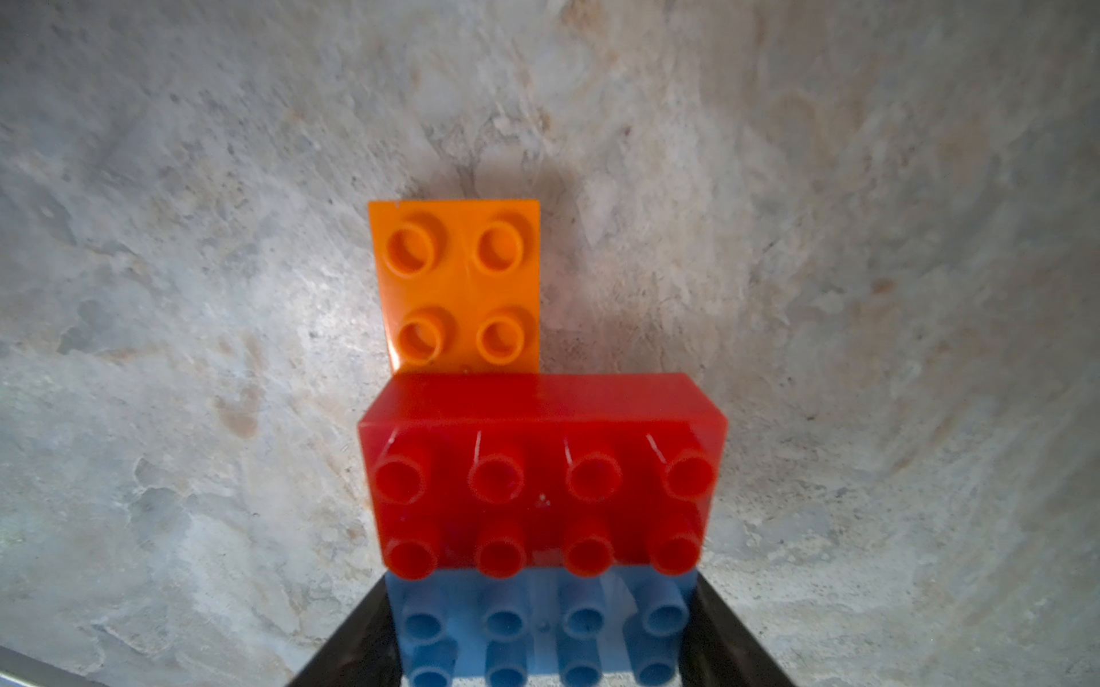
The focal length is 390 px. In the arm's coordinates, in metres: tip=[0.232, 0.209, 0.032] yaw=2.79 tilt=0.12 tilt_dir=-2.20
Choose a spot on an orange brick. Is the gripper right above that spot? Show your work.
Orange brick: at (456, 251)
Spot straight below the gripper: (537, 581)
Offset right in the image ≈ -0.015 m
Offset up in the image ≈ 0.073 m
Image right, in the arm's axes = (cos(yaw), sin(yaw)) = (cos(2.79), sin(2.79)) = (-0.939, 0.344)
Image up, in the arm's axes = (-sin(yaw), cos(yaw)) = (-0.344, -0.939)
Move = offset right × image right + offset up × image up = -0.015 × (-0.939, 0.344) + 0.073 × (-0.344, -0.939) = (-0.011, -0.074) m
Target = tip + move = (0.232, 0.209) + (-0.011, -0.074) = (0.221, 0.135) m
Length of the move = √((-0.011)² + (-0.074)²) = 0.075 m
Lined up (within 0.02 m)? 0.075 ≥ 0.02, so no
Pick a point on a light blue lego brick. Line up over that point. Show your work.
Light blue lego brick: at (448, 631)
Spot straight below the gripper: (537, 581)
Offset right in the image ≈ -0.018 m
Offset up in the image ≈ 0.006 m (measured parallel to the ground, though from here the point appears below the landing spot)
Image right, in the arm's axes = (cos(yaw), sin(yaw)) = (cos(2.79), sin(2.79)) = (-0.939, 0.344)
Image up, in the arm's axes = (-sin(yaw), cos(yaw)) = (-0.344, -0.939)
Move = offset right × image right + offset up × image up = -0.018 × (-0.939, 0.344) + 0.006 × (-0.344, -0.939) = (0.015, -0.012) m
Target = tip + move = (0.232, 0.209) + (0.015, -0.012) = (0.247, 0.197) m
Length of the move = √(0.015² + (-0.012)²) = 0.019 m
Lined up to begin with (within 0.02 m)? 0.019 < 0.02, so yes
